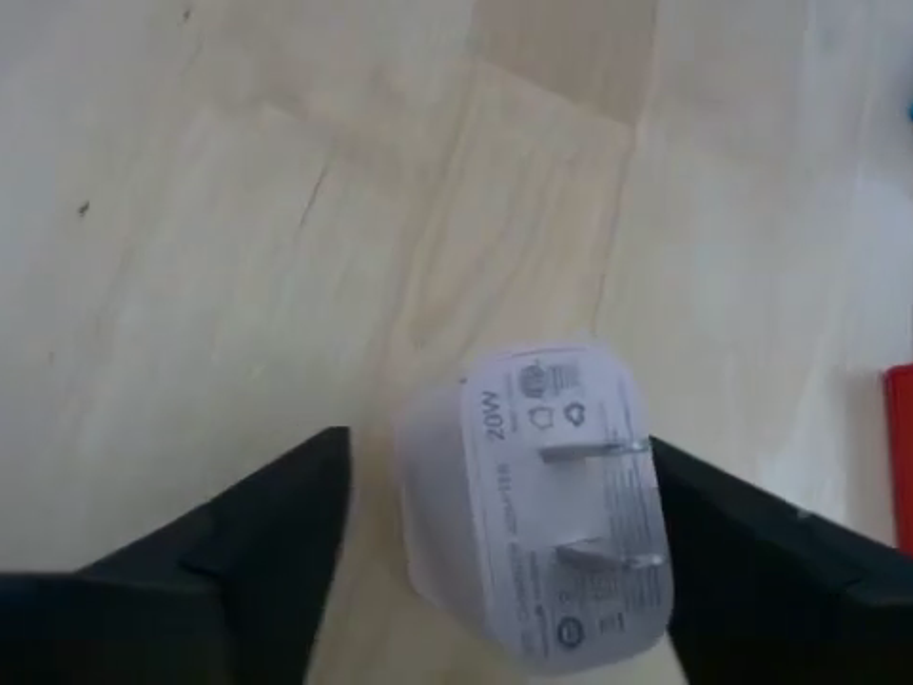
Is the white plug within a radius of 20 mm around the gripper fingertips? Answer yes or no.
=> No.
